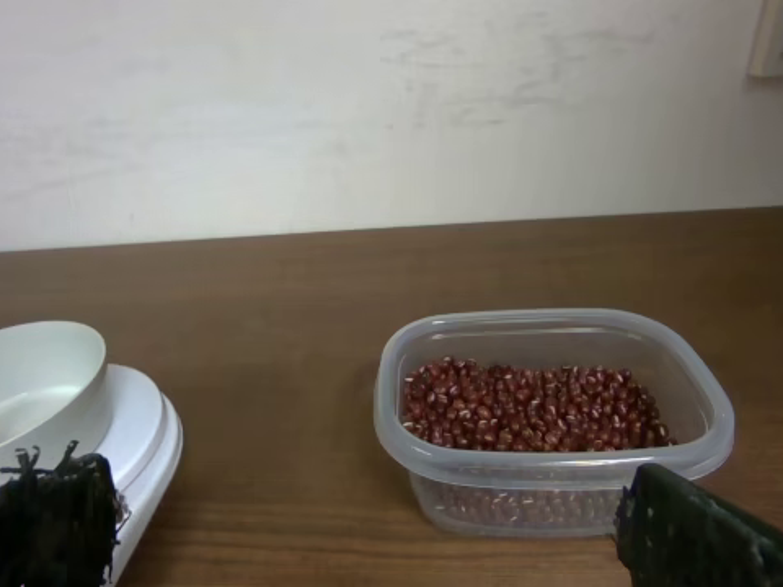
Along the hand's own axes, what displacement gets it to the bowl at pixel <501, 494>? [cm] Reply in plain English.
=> Move 5.6 cm right, 11.1 cm down and 10.8 cm forward.
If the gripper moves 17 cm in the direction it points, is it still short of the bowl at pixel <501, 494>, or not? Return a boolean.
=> False
